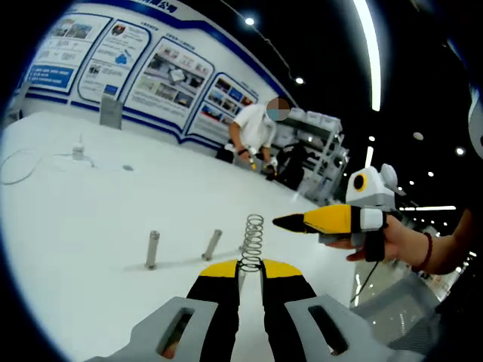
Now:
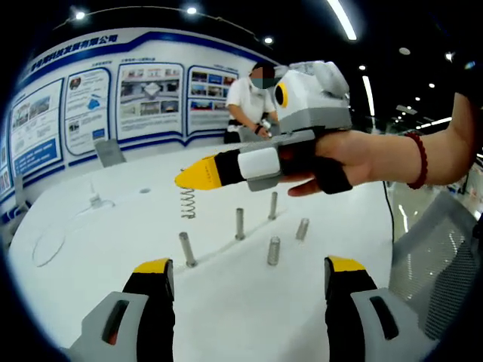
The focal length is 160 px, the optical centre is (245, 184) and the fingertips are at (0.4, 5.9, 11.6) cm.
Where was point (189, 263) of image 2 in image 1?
[148, 265]
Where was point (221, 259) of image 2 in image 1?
[181, 272]
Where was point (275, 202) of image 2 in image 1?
[253, 237]
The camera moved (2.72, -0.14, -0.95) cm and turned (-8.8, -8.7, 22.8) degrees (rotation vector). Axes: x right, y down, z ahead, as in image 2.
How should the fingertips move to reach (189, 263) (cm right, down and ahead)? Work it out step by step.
Same point in image 1: (148, 265)
Lens distortion: too large to triangulate
Depth by eye ~ 19.8 cm
Right of the camera ~ -8.0 cm
Down from the camera ~ 11.2 cm
Offset = (right, down, depth) - fingertips = (-8.0, 11.2, 19.8) - (0.4, 5.9, 11.6) = (-8.4, 5.3, 8.2) cm
Would closing now pinch that exact spot? no
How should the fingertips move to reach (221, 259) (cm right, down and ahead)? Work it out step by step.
Same point in image 1: (181, 272)
Lens distortion: large, but it mostly cancels out here
Corrected for the turn = (181, 272) rotated by (8.8, 8.7, -22.8) degrees = (241, 252)
Parallax in x = 241 - 221 = 20 px
Pixels from centre = 241 - 245 = -4 px
Depth = (focal length * move right - pixels from centre * move ahead) / parallax = (160 * 2.72 - (-4) * (-0.95)) / 20 = (435.2 - 3.8) / 20 = 431.4 / 20 = 21.6 cm
Right of the camera ~ -3.6 cm
Down from the camera ~ 11.1 cm
Offset = (right, down, depth) - fingertips = (-3.6, 11.1, 21.6) - (0.4, 5.9, 11.6) = (-4.0, 5.2, 10.0) cm
Would closing now pinch that exact spot? no
